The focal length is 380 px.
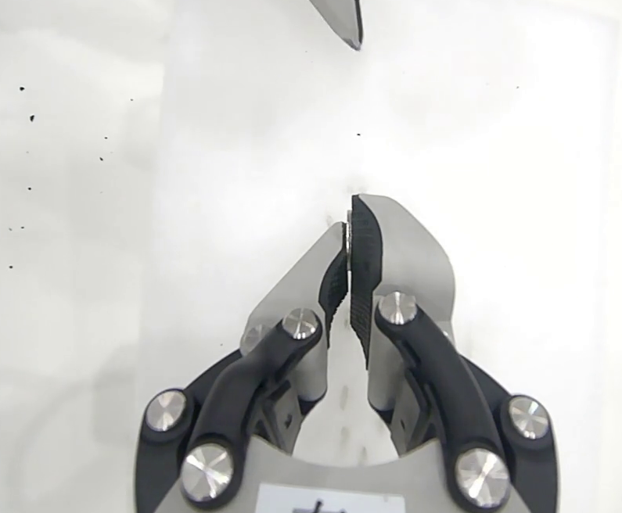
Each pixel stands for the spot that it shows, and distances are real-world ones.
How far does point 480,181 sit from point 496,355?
4.02 inches

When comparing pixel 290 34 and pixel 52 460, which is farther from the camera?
pixel 290 34

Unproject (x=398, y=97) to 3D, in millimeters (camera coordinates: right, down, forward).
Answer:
(58, -103, 228)

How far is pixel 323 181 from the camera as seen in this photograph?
0.209 metres

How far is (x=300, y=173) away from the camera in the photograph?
20.8 cm

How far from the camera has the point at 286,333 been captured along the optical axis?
0.089m

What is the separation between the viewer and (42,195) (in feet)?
0.628

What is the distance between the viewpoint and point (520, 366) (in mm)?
198

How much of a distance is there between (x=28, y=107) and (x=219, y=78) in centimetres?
10.8

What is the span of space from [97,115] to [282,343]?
0.191 metres

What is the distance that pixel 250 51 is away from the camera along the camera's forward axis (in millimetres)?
224

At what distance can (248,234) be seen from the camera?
19.7 cm

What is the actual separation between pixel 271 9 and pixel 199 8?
0.155 ft

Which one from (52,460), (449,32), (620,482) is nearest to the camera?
(52,460)

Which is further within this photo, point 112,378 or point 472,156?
point 472,156

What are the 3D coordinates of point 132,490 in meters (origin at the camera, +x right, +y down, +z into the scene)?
(-0.076, 0.100, 0.167)

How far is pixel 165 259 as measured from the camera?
190 mm

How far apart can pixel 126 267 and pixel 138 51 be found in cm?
13.4

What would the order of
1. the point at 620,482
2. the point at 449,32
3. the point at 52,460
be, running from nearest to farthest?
the point at 52,460
the point at 620,482
the point at 449,32

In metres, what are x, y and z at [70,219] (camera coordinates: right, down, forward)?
(-0.122, -0.019, 0.190)

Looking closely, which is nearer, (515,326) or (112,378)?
(112,378)

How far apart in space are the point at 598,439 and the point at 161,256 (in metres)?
0.249

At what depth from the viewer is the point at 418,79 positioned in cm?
23.3
